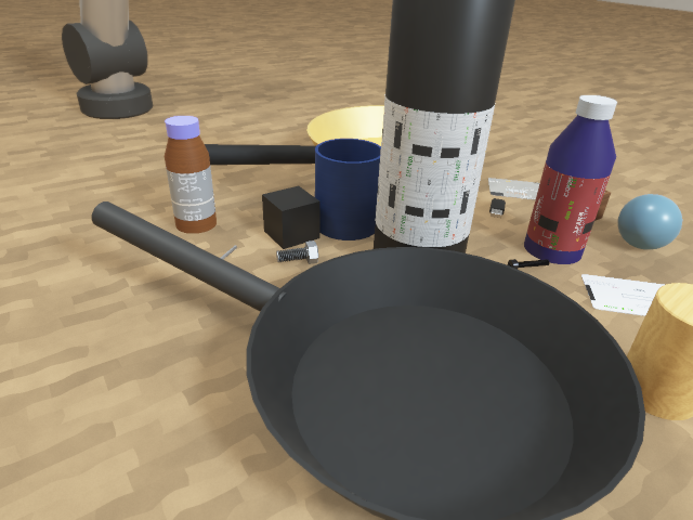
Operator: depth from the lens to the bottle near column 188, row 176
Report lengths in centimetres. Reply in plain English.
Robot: The depth is 47.9 centimeters.
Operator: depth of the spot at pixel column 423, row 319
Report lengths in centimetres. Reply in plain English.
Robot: The depth is 40.4 centimeters.
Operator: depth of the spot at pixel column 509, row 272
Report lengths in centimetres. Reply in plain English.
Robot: The depth is 39.6 centimeters.
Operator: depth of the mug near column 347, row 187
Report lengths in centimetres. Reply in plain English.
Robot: The depth is 48.1 centimeters.
